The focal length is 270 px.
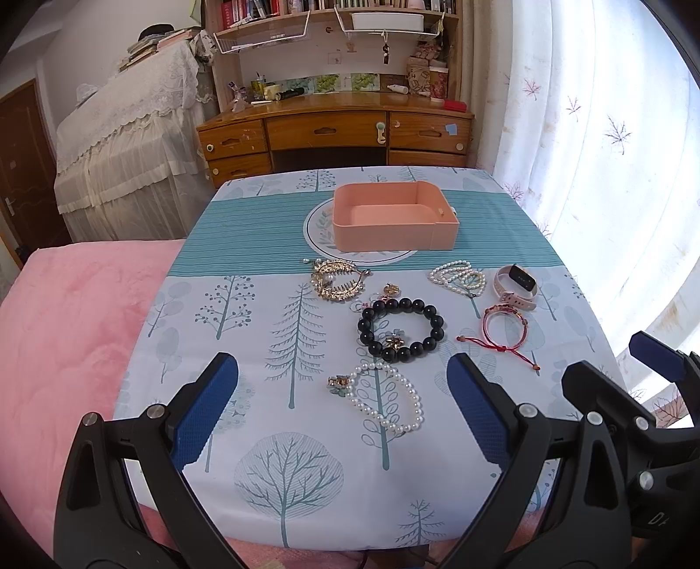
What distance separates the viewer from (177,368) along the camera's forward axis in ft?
0.87

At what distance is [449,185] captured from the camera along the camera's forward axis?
0.53 metres

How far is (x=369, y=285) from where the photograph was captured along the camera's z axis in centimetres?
34.2

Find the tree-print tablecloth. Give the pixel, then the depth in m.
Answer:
(280,332), 0.299 m

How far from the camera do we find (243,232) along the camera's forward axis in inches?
17.53

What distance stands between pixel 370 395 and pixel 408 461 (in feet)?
0.25

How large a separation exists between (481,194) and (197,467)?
64.6cm

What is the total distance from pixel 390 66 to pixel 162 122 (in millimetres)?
1208

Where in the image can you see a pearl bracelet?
(387, 401)

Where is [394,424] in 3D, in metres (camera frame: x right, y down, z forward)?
(0.046, 0.136, 0.213)

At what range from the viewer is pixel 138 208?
3.778ft

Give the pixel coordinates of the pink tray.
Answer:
(393, 218)

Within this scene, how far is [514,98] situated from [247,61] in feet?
4.65

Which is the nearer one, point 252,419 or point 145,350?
point 252,419

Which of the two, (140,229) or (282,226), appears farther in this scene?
(140,229)

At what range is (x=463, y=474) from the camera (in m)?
0.17

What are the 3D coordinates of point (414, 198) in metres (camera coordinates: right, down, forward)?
(0.128, -0.138, 0.461)

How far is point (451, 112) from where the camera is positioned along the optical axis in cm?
83.9

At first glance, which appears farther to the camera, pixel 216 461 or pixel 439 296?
pixel 439 296

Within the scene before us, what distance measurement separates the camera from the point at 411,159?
1.02 m
